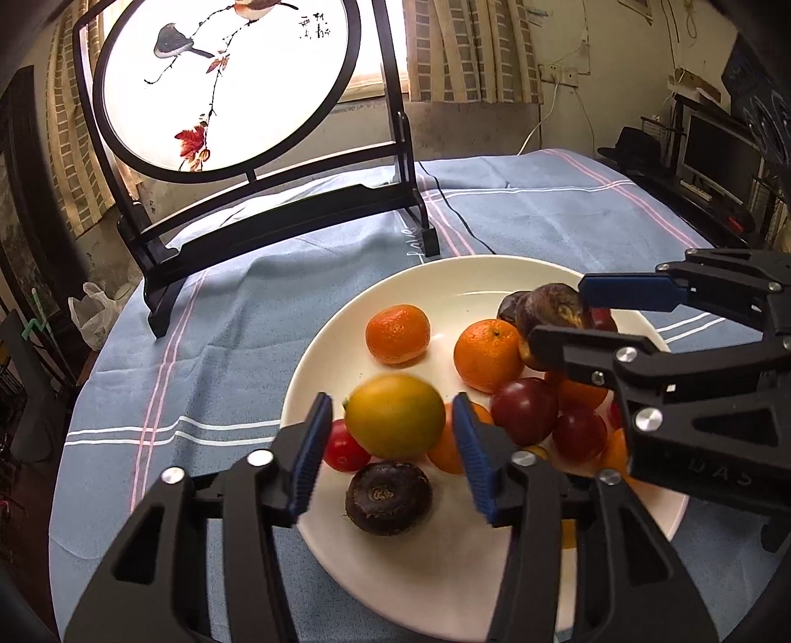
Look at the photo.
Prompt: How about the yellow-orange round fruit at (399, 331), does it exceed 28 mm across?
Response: yes

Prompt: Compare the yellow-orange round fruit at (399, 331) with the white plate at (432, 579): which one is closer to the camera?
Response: I'd say the white plate.

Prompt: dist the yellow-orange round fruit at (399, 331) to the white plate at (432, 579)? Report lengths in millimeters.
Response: About 145 mm apart.

